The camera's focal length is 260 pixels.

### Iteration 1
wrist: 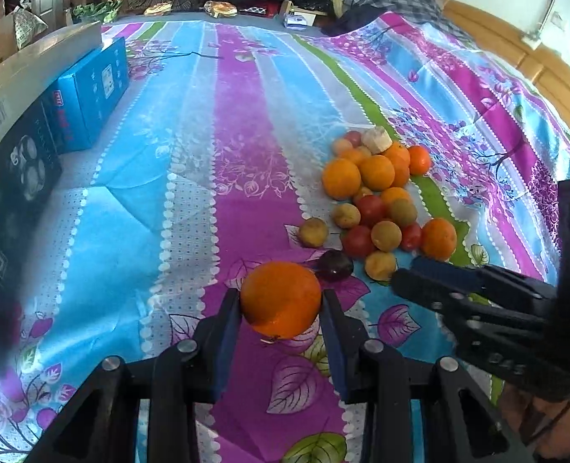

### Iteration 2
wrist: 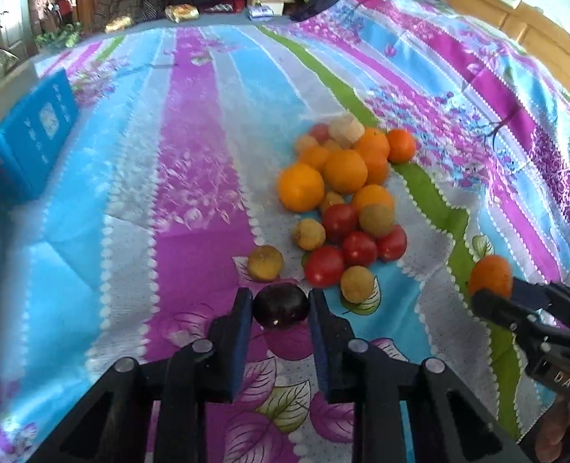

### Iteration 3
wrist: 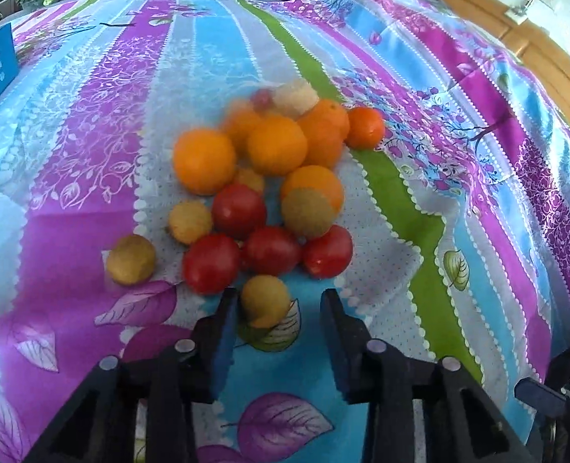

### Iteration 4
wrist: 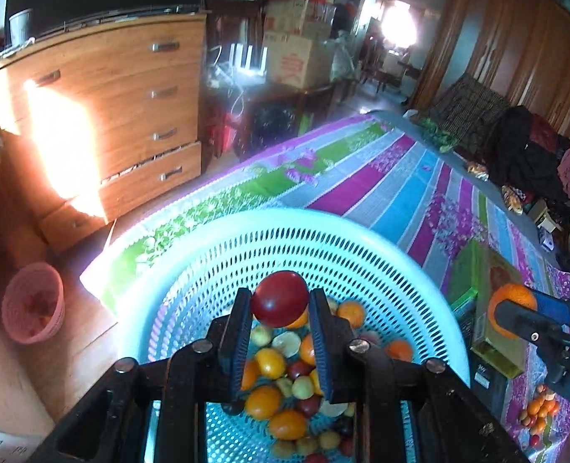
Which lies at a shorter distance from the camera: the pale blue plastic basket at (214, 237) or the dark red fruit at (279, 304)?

the dark red fruit

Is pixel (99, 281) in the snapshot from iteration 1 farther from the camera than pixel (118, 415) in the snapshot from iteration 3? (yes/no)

yes

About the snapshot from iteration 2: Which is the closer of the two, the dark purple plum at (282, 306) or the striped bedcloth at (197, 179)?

the dark purple plum

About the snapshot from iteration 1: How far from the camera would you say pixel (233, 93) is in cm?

about 32.2 cm

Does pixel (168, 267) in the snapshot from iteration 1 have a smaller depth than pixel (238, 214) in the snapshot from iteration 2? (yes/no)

yes

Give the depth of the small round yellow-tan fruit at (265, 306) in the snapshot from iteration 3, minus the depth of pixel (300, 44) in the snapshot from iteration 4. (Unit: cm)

-104.9 cm

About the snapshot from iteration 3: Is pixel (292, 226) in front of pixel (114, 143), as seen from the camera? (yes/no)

yes

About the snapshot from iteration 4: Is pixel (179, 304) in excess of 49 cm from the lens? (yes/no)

no

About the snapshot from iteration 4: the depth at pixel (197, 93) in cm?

about 89.2 cm

